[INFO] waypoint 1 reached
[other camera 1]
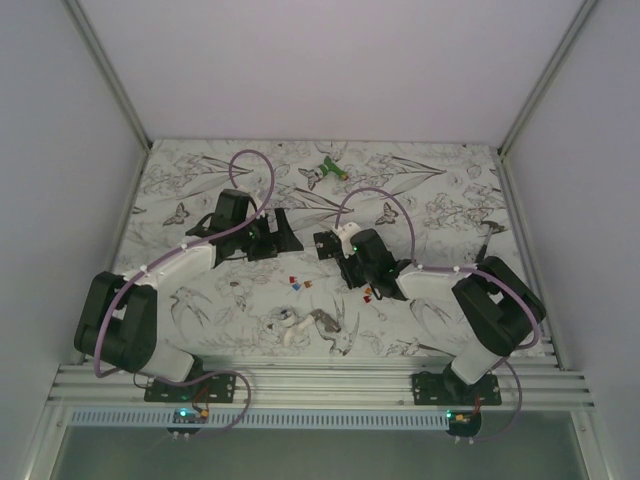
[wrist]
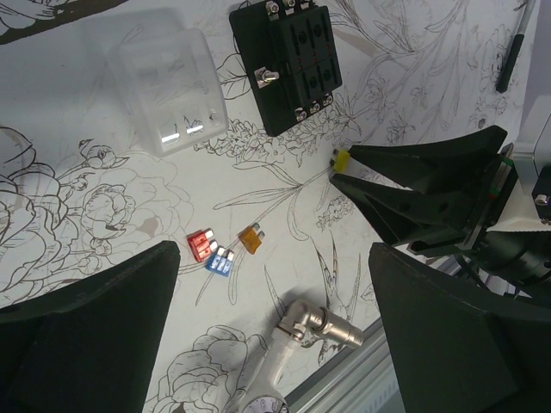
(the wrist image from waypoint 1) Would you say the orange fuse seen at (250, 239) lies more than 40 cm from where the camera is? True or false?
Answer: false
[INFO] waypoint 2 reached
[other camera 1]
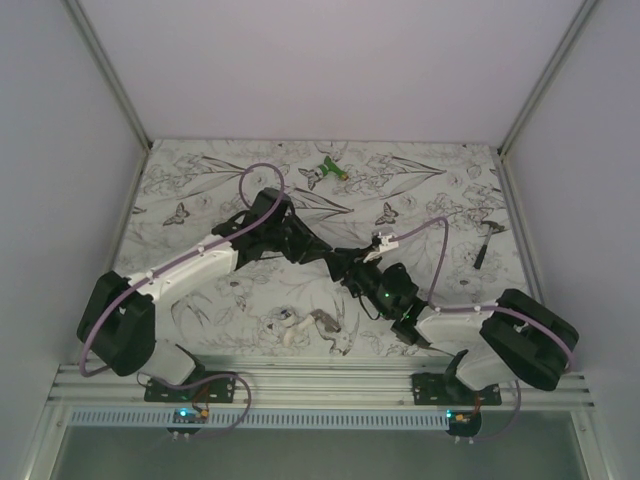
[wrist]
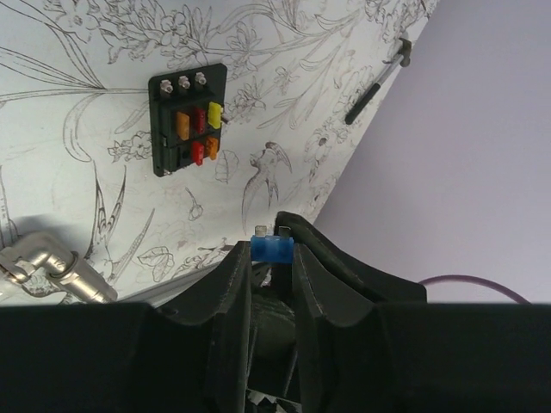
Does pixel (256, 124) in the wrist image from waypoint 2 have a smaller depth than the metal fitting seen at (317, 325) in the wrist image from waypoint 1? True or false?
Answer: false
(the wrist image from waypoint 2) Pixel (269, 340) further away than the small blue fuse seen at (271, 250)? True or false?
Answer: true
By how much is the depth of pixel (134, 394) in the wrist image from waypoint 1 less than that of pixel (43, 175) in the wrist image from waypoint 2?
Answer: 10.4 cm
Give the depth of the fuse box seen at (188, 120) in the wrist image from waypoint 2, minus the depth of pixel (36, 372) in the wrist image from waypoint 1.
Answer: 17.5 cm
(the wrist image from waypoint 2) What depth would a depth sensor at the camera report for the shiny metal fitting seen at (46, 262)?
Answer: 22.3 cm
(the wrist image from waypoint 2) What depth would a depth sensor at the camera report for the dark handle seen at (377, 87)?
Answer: 53.8 cm
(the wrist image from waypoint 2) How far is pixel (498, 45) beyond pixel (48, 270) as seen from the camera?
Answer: 30.4 cm
